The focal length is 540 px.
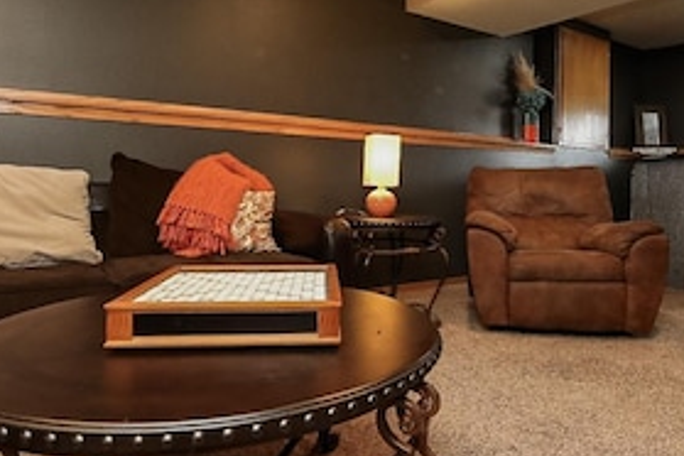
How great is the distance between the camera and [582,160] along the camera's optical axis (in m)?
4.70

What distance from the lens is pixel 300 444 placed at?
159 centimetres

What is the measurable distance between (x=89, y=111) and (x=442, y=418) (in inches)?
83.5

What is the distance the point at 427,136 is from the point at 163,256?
214 centimetres

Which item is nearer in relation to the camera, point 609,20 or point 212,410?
point 212,410

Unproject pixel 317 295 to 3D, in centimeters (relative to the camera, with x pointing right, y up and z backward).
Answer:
(-4, -12, -106)

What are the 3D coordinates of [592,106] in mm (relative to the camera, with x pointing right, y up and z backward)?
(2286, 1118, -4659)

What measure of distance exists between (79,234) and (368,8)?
90.6 inches

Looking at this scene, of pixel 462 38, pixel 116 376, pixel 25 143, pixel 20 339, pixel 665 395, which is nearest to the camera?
pixel 116 376

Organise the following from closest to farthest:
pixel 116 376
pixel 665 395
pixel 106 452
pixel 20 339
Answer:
pixel 106 452 → pixel 116 376 → pixel 20 339 → pixel 665 395

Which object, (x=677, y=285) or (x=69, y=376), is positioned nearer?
(x=69, y=376)

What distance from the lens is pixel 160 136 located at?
9.35ft

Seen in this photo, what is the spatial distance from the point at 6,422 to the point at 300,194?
8.66 feet

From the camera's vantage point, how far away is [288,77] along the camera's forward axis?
319cm

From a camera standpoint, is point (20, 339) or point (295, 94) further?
point (295, 94)

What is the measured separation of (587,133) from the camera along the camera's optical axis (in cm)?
464

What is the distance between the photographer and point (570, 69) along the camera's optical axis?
14.5 ft

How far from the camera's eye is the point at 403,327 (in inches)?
44.1

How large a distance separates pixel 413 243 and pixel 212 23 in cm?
169

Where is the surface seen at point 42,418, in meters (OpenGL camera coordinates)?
(-0.38, -0.24, -0.74)

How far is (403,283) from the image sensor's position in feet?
12.3

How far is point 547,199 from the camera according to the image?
10.7 ft

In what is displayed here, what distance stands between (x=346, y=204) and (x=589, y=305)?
157 centimetres
